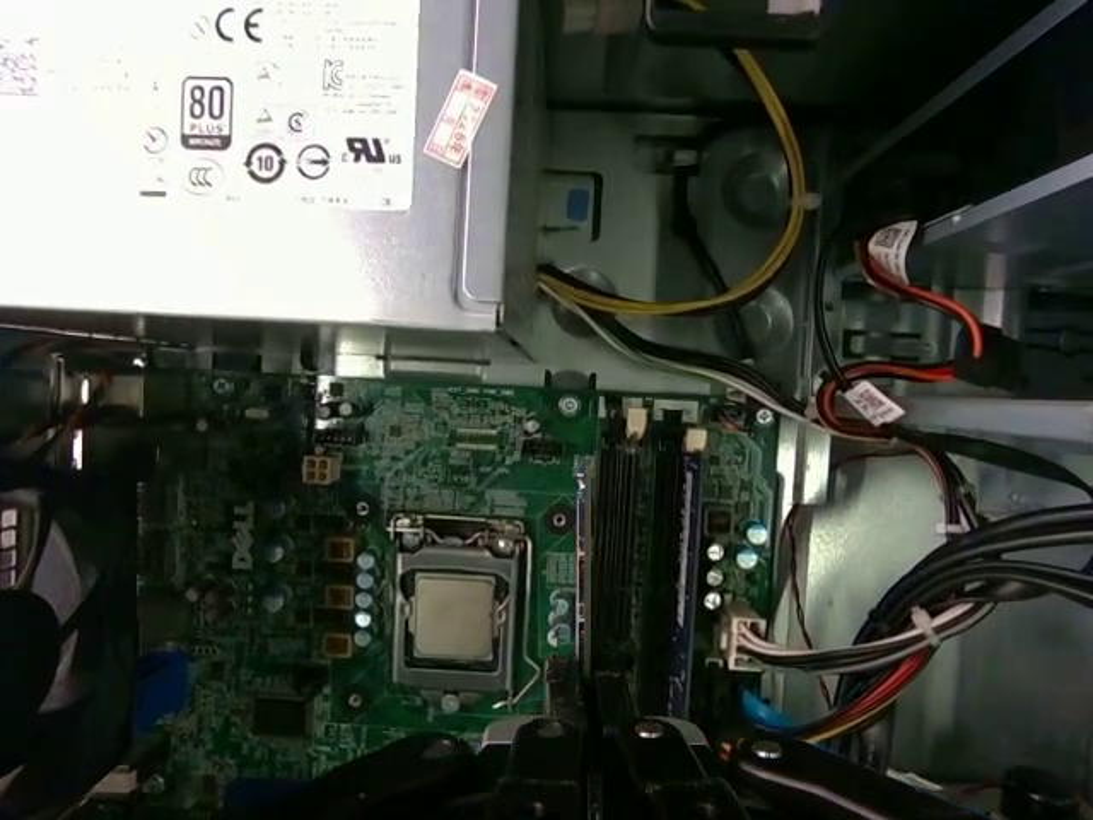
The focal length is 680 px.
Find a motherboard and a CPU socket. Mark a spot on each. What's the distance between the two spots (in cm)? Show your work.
Motherboard: pixel (378, 556), depth: about 25.7 cm
CPU socket: pixel (456, 564), depth: about 25.2 cm
Offset across the image: about 3.0 cm
Depth offset = 25.7 - 25.2 = 0.5 cm
Straight-line distance = sqrt(offset across the image^2 + depth offset^2) = sqrt(3.0^2 + 0.5^2) = 3.0 cm
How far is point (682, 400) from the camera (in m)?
0.253
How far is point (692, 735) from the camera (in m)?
0.106
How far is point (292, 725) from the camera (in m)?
0.261
